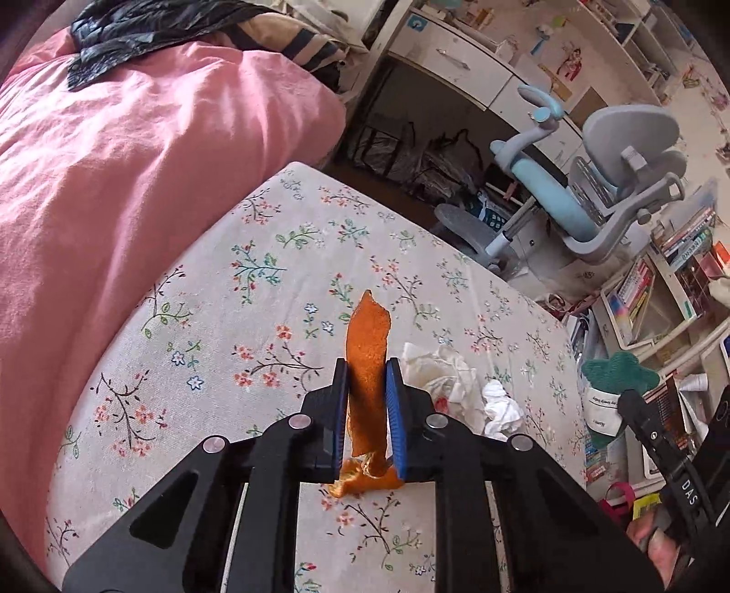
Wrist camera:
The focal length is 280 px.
Depth comparison of the surface at [351, 137] and the surface at [289, 190]: the farther is the surface at [351, 137].
From where the picture was taken, the surface at [142, 397] is about 117 mm away.
The distance separating the surface at [570, 192] and the surface at [142, 397] is roughly 854 mm.
From the viewpoint of this photo, the surface at [476, 195] is 1324 mm away.
